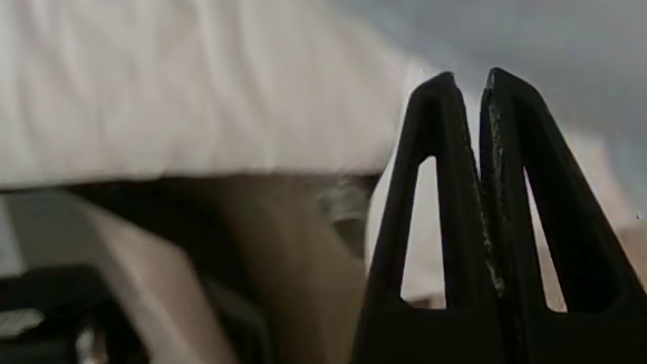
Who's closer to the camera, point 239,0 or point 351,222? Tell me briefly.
The nearer one is point 239,0.
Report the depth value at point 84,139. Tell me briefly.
The depth is 45.6 cm.
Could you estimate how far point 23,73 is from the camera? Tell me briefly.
It's 44.0 cm away.
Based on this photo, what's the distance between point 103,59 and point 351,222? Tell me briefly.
Looks like 44.1 cm.
